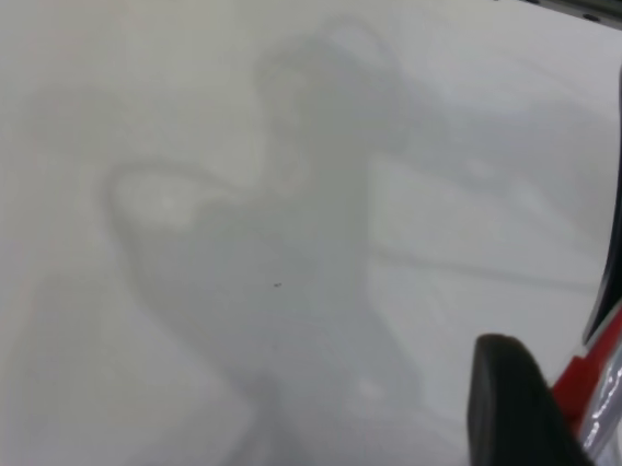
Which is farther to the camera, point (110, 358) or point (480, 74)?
point (480, 74)

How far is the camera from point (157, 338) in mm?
271

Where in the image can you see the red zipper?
(615,330)

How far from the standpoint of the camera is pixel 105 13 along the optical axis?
0.329m

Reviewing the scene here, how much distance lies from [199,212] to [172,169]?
0.024 metres

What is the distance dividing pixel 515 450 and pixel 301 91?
293 millimetres

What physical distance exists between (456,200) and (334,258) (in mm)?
89

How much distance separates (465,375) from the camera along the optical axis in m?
0.327

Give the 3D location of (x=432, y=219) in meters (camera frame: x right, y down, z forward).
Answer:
(0.065, -0.007, 0.358)

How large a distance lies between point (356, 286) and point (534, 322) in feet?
0.353

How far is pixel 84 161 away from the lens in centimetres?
29.2

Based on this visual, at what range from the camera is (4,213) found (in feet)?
0.879

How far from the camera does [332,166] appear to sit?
0.345 m

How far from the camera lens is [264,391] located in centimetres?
28.0

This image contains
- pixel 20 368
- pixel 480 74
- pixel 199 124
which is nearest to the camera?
pixel 20 368

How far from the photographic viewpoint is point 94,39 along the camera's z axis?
12.60 inches

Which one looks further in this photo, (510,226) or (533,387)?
(510,226)

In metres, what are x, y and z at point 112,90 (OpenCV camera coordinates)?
(-0.091, -0.066, 0.312)
